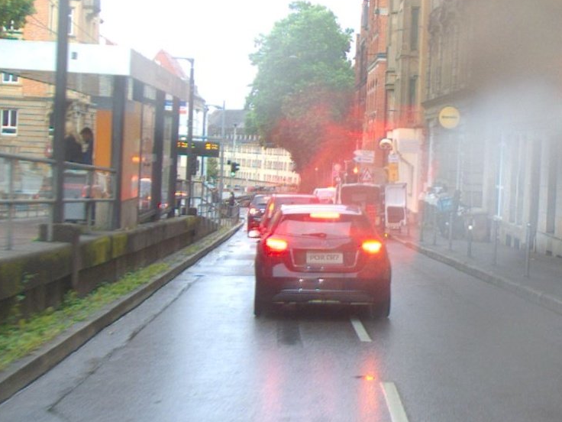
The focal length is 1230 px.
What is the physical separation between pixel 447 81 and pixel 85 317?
39.1 metres

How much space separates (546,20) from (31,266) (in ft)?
70.5

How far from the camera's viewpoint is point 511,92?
117 feet

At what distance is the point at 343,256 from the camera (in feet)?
49.9

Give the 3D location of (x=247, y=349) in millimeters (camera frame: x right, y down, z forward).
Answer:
(-330, 1352, 12744)

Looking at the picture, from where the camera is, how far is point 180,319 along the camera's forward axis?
15948 millimetres

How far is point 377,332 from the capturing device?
14985 mm

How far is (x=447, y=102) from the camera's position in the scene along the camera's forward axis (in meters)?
49.2

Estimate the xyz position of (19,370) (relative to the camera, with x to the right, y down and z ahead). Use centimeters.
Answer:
(-211, 123, 1033)

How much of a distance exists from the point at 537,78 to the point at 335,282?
60.2 ft

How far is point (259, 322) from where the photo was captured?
15.3 meters

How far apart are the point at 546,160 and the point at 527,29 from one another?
5008 millimetres

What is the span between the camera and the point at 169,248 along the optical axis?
1072 inches

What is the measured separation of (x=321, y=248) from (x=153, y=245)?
8.48 metres

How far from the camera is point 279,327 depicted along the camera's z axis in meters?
15.1

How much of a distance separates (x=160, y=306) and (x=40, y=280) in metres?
5.03

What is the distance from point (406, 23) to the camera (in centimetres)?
6203

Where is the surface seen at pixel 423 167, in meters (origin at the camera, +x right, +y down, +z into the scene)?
(6.65, -1.94, 57.20)
